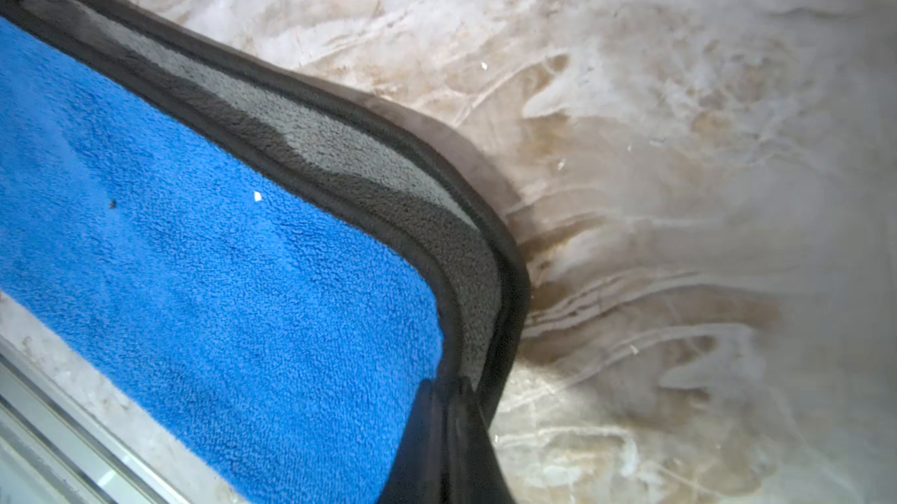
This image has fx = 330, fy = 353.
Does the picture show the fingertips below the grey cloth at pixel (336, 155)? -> yes
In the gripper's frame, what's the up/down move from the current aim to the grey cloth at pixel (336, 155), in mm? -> 47 up
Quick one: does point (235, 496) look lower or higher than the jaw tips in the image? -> lower
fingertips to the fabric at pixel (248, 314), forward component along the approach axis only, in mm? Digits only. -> 45
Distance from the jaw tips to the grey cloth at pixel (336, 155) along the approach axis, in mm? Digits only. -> 58
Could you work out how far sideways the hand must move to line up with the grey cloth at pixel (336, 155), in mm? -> 43 left
